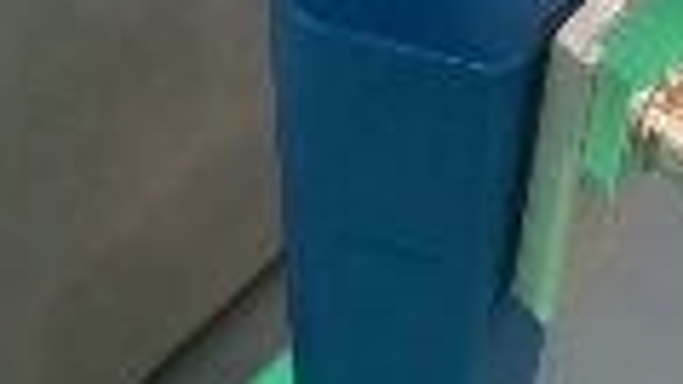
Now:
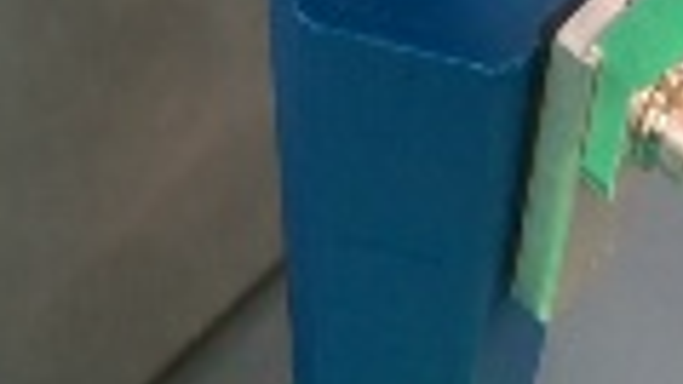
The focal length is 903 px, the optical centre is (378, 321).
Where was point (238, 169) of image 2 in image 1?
[225, 178]
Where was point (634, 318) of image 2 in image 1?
[596, 318]
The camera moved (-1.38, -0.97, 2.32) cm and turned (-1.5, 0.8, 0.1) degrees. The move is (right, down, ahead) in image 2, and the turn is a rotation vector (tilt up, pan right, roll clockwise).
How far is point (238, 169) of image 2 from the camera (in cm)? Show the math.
In image 1: (225, 178)
Lens distortion: small, but non-square pixels can throw off triangulation
Depth by eye ≈ 31.9 cm
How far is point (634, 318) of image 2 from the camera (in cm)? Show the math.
In image 1: (596, 318)
Lens distortion: small
With the camera's turn undone = (596, 318) rotated by (1.5, -0.8, -0.1) degrees = (583, 294)
Disparity in x = 583 - 634 = -51 px
Pixels from centre = 583 - 378 = 205 px
Depth = (focal length × move right - pixels from centre × move ahead) / disparity = (903 × (-1.38) - 205 × 2.32) / (-51) = (-1246.14 - 475.6) / (-51) = -1721.74 / (-51) = 33.8 cm
